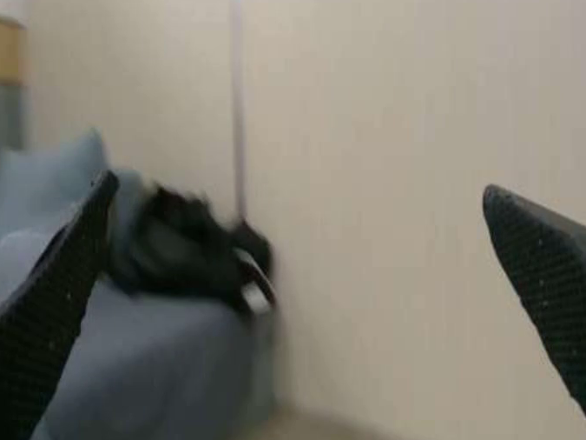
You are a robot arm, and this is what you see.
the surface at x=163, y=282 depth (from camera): 1.09 m.
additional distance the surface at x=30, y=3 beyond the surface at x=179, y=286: 0.72 m.
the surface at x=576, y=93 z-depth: 0.87 m.
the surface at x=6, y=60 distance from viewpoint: 1.79 m.
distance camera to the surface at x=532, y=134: 0.91 m.
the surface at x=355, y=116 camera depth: 1.10 m.
